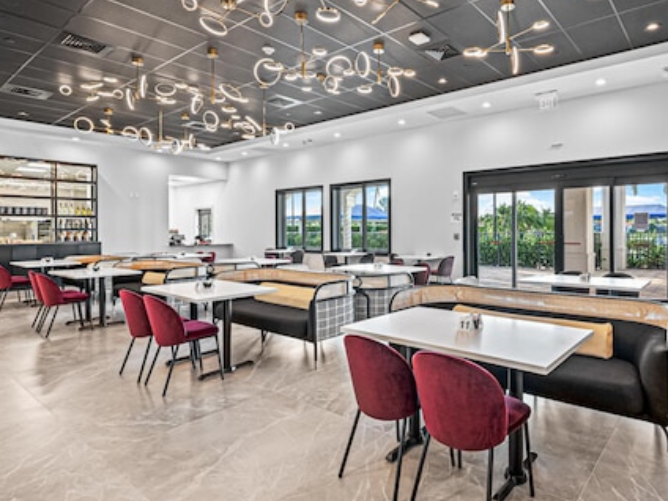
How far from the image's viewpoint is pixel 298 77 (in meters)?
7.36

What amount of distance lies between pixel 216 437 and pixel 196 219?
15.1 meters

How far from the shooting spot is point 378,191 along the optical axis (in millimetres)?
11094

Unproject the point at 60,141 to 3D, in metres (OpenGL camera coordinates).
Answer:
(-6.66, 2.74, -12.05)

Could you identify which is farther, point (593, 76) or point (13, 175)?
point (13, 175)

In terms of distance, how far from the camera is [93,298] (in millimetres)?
8774

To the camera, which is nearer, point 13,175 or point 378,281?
point 378,281

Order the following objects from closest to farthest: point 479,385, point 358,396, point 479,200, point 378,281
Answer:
1. point 479,385
2. point 358,396
3. point 378,281
4. point 479,200

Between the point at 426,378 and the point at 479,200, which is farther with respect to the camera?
the point at 479,200

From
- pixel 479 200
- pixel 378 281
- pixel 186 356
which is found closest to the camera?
pixel 186 356

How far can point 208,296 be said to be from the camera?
4334mm

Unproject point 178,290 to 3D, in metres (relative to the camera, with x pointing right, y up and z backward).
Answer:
(-1.54, -0.40, -4.88)

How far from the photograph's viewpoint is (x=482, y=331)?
2.68 metres

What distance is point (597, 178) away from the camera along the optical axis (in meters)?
7.42

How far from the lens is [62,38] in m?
6.13

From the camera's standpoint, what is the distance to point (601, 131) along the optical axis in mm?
7281

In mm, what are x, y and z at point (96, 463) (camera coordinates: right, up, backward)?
(-1412, -1289, -3015)

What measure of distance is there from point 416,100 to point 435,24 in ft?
10.8

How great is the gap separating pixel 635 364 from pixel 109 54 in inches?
284

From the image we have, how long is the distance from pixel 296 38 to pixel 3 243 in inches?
339

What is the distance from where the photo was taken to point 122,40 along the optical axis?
239 inches

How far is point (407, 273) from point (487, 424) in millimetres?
4338

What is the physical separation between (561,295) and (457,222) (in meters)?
6.08
